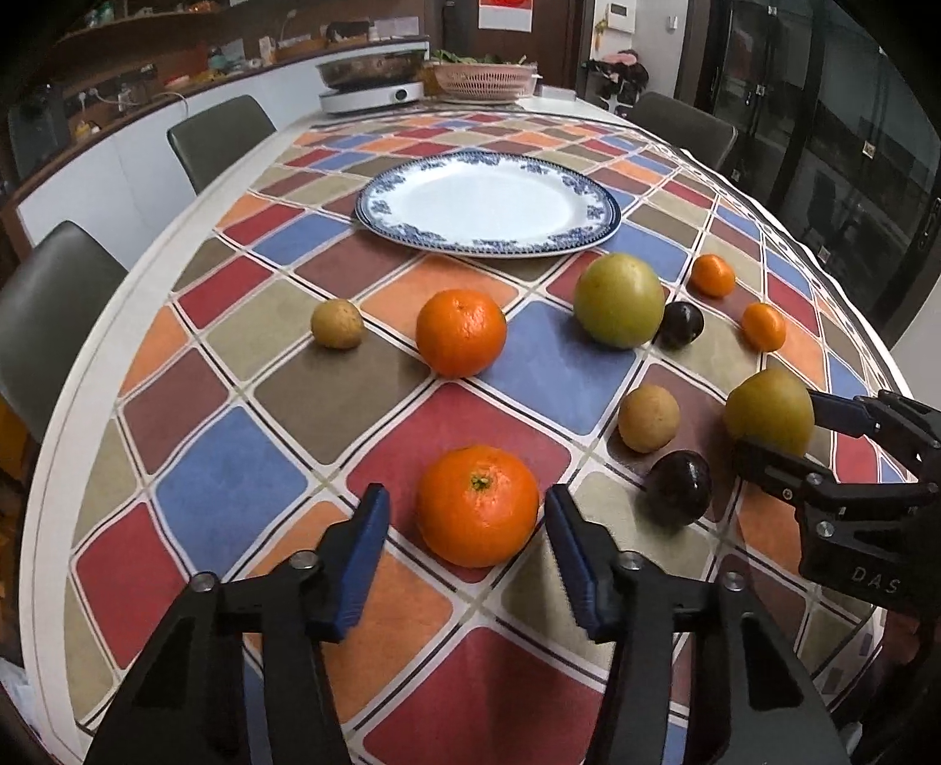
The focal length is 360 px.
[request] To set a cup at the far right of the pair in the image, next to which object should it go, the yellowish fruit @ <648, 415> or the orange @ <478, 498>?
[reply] the yellowish fruit
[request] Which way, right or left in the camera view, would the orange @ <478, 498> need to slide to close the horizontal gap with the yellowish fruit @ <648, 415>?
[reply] right
